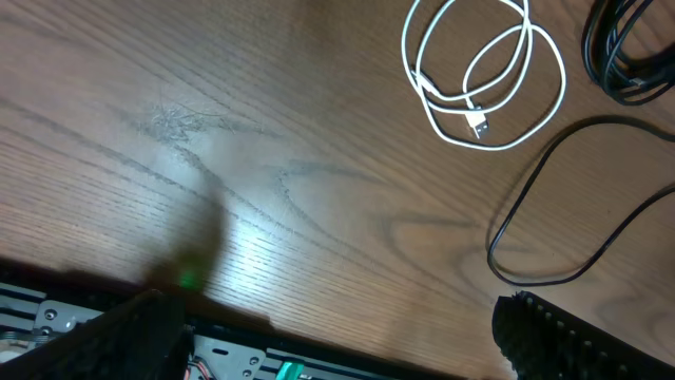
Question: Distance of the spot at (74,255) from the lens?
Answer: Roughly 29.8cm.

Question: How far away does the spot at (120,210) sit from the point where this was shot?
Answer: Roughly 28.7cm.

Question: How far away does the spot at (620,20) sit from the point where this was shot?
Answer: Roughly 28.4cm.

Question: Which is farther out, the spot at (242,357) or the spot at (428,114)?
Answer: The spot at (242,357).

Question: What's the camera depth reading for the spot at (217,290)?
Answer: Roughly 33.6cm.

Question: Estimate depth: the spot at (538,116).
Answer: Roughly 31.0cm.

